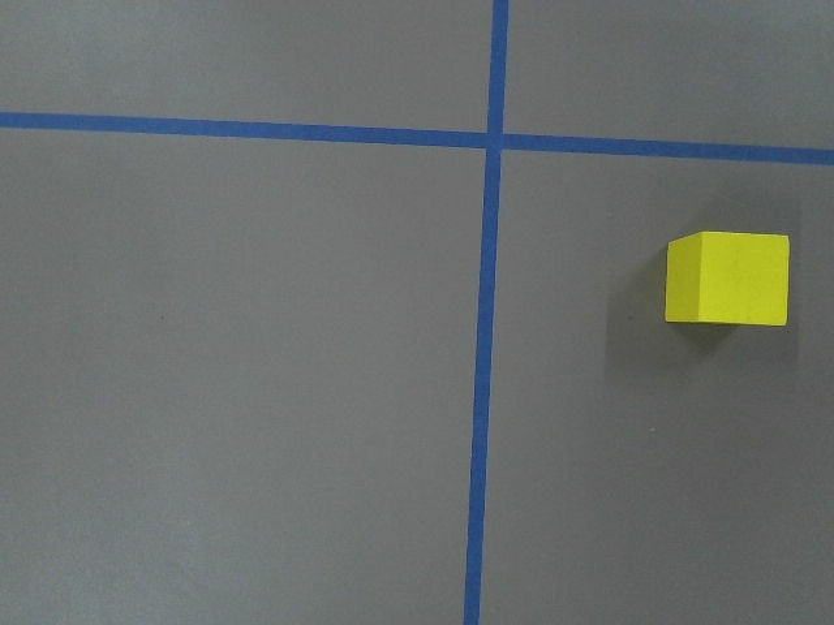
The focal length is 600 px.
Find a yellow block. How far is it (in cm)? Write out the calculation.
Position in the image: (727, 276)
Endpoints: (726, 325), (728, 232)
Apparent span = sqrt((728 - 726)^2 + (325 - 232)^2) = 93 px
Physical span: about 5.1 cm
Distance from the camera = focal length * physical span / apparent span = 600 * 5.1 / 93 = 32.9 cm
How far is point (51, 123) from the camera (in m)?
0.383
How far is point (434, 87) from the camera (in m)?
0.384
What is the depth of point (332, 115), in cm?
38.4
